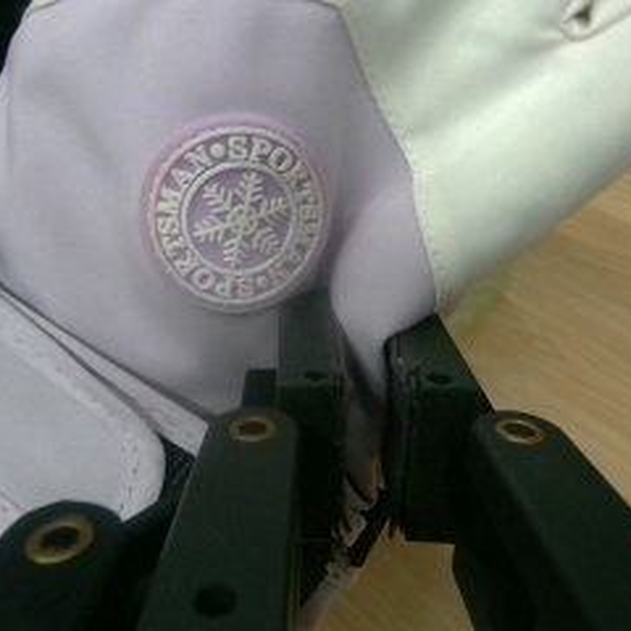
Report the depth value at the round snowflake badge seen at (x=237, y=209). About 9.6 centimeters
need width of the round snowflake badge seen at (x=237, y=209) About 3.0 centimeters
